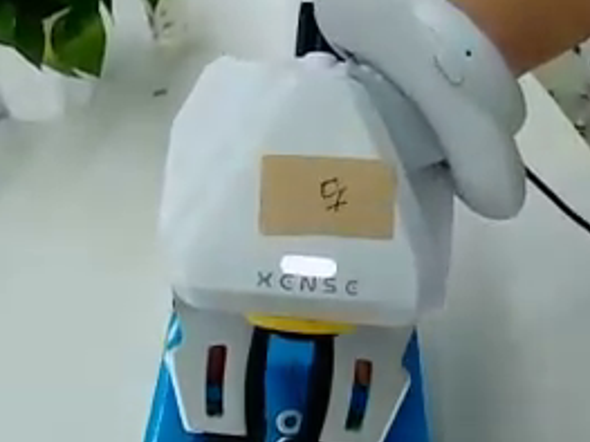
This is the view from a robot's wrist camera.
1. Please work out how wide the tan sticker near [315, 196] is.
15 mm
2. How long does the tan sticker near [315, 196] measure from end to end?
25 mm
